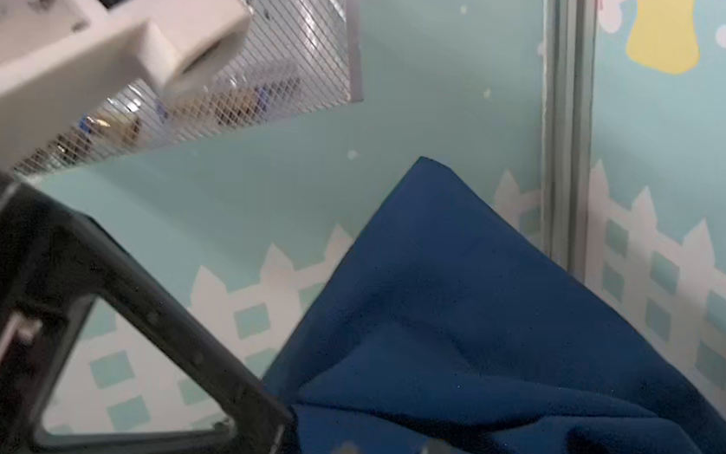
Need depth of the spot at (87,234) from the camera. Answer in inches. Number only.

5.6

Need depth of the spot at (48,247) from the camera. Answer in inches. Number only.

5.5

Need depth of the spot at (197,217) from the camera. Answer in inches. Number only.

19.1

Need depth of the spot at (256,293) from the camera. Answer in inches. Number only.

21.1

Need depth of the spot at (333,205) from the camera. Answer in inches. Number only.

20.6

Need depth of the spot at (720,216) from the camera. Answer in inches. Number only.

17.3

